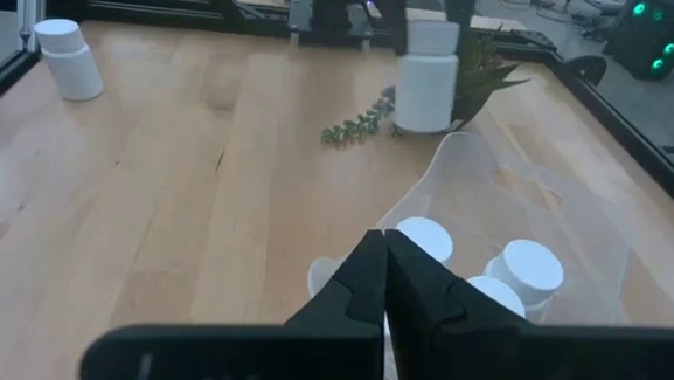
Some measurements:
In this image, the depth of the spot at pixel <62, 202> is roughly 0.31 m.
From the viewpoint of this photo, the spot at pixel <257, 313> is 0.26 m away.
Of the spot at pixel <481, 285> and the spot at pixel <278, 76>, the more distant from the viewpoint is the spot at pixel <278, 76>.
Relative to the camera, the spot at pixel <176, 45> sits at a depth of 0.52 m.
